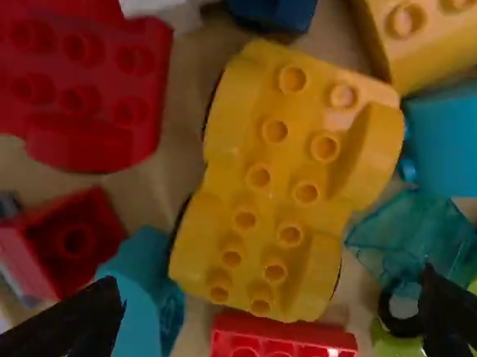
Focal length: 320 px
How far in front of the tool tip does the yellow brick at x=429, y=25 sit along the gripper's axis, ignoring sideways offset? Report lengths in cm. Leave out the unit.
3.1
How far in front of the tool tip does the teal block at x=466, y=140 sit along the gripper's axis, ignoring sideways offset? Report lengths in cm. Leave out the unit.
2.2
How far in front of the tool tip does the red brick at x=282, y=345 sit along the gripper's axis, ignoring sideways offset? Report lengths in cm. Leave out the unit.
2.4
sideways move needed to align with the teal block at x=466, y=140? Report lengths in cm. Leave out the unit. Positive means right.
6.0
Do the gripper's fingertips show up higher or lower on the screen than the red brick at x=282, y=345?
higher
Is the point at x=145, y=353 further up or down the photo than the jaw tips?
down
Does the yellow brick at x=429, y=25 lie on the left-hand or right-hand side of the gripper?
right
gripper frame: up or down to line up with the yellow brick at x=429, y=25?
up
